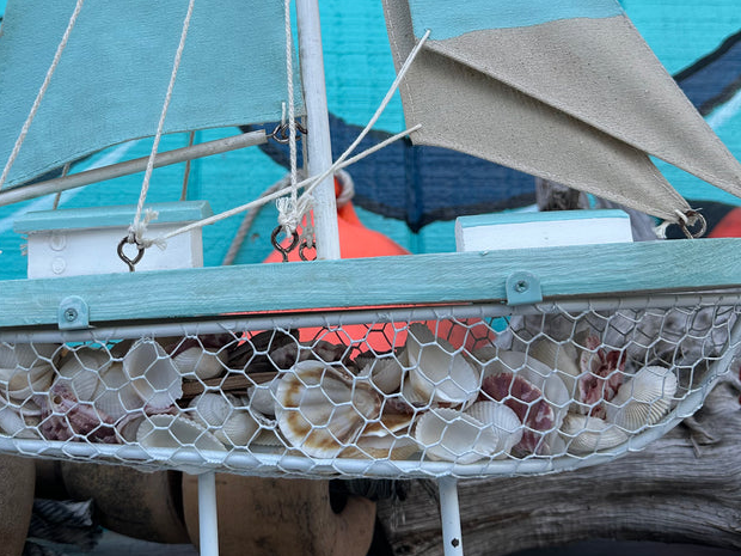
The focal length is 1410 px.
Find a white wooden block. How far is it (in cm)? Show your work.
Pixel: (104, 236)
Endpoints: (28, 244), (201, 233)
Size in the image = sqrt((201 - 28)^2 + (244 - 233)^2) = 173 px
Real size: about 6.8 cm
Depth = focal length * real size / size in the image = 1410 * 6.8 / 173 = 55.4 cm
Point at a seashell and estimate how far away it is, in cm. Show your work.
Pixel: (467, 434)
Endpoints: (415, 437), (522, 431)
Size in the image = sqrt((522 - 415)^2 + (437 - 431)^2) = 107 px
Real size: about 3.8 cm
Depth = focal length * real size / size in the image = 1410 * 3.8 / 107 = 50.1 cm
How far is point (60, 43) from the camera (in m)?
0.58
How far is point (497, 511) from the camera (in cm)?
67.0
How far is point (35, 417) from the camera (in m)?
0.54
